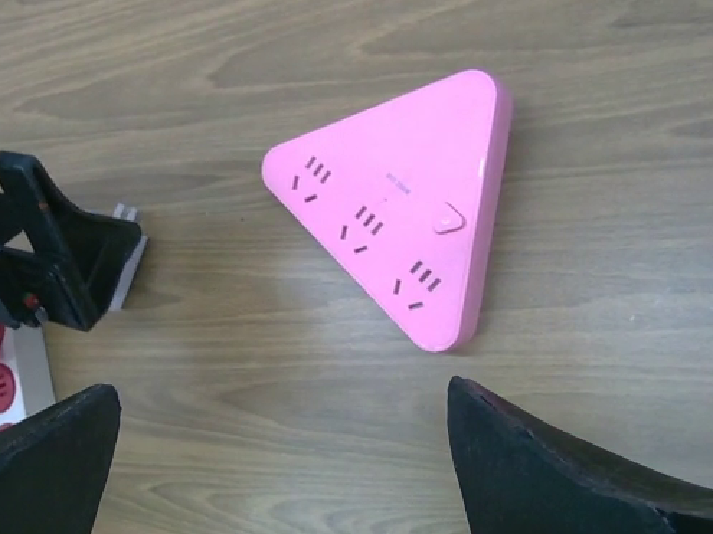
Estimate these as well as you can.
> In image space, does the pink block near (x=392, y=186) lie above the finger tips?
Yes.
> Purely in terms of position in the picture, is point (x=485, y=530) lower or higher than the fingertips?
Lower.
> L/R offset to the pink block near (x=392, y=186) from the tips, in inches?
2.0 inches to the right.
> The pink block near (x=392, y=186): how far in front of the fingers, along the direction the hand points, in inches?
6.0 inches.
